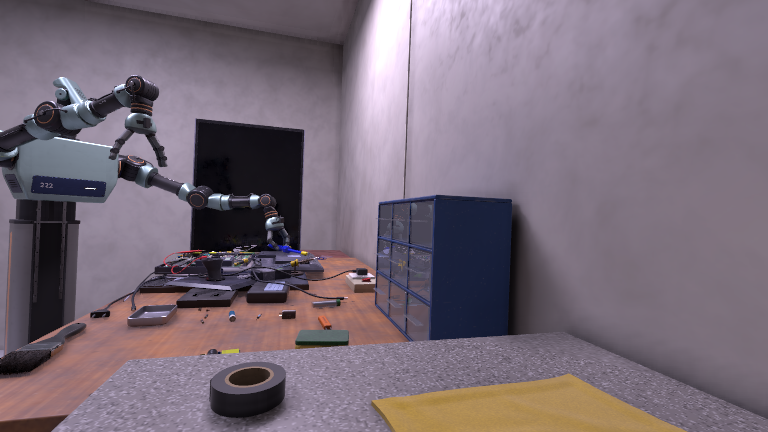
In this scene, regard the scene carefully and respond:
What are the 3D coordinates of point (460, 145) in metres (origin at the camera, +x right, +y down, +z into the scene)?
(0.197, -0.182, 0.891)

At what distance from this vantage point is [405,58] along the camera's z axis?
1354 mm

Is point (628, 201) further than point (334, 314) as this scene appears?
No

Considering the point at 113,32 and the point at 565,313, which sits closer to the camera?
the point at 565,313

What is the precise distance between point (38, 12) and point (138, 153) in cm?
115.7

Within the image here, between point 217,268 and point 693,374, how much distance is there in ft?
3.749

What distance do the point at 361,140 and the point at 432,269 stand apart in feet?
5.334

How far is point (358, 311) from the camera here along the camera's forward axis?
92.9cm

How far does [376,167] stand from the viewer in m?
1.736

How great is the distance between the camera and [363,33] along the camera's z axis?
2.194 m

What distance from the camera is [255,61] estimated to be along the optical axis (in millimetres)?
2869

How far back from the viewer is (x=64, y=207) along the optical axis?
4.937 feet

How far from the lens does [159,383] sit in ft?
1.075

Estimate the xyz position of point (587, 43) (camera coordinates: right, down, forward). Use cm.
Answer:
(30.5, -25.9, 51.8)

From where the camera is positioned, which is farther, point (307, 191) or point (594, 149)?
point (307, 191)

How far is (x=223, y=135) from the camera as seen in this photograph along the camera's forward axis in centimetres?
194.0

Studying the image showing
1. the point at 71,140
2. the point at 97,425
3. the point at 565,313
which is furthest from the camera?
the point at 71,140

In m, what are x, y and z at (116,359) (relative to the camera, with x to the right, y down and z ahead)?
(-0.449, 0.241, 0.580)

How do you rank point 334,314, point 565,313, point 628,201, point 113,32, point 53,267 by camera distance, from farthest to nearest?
point 113,32 > point 53,267 > point 334,314 > point 565,313 > point 628,201

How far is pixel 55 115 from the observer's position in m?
1.125

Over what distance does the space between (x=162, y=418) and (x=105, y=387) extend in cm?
9.1

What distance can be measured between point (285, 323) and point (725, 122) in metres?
0.810

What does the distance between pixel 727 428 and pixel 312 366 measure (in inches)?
14.80
